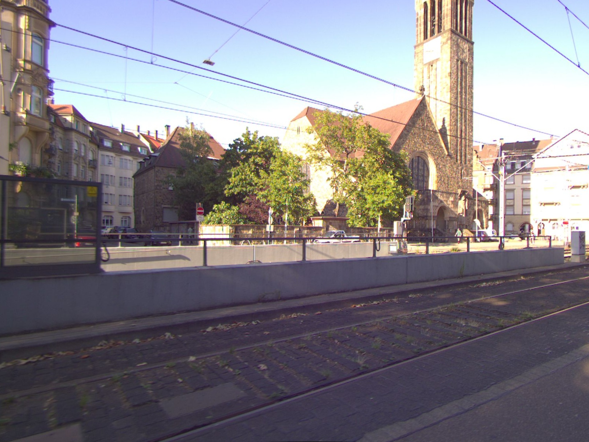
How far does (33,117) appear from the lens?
27.0 metres

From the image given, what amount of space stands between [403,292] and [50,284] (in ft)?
20.3

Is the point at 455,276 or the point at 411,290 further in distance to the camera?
the point at 455,276

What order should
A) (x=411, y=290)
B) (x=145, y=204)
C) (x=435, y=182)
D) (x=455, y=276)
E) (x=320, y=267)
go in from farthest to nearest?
1. (x=435, y=182)
2. (x=145, y=204)
3. (x=455, y=276)
4. (x=411, y=290)
5. (x=320, y=267)

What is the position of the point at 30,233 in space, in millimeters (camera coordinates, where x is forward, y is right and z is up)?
(4704, -3288, -152)

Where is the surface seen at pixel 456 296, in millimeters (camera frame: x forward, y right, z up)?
(6955, 3188, -1430)

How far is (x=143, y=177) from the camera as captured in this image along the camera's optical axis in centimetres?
5258

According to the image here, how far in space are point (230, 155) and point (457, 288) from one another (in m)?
33.6

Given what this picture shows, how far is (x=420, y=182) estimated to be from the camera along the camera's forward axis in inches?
2131

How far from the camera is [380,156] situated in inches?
1599

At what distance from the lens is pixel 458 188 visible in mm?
58782

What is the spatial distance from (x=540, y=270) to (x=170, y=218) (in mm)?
39462

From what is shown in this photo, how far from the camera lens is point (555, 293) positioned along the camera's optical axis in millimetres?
7570

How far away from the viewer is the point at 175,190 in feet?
163

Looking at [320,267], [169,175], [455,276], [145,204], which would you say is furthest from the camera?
[145,204]

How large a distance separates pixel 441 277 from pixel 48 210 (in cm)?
796

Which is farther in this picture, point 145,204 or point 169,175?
point 145,204

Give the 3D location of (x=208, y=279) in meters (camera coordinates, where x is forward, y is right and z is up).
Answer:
(5.91, -1.37, -0.90)

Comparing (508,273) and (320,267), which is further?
(508,273)

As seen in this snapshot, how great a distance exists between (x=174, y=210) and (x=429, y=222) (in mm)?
34588

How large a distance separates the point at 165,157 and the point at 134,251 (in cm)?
3978

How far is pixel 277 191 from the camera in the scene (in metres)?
27.3

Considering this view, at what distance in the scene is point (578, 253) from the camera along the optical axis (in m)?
15.2
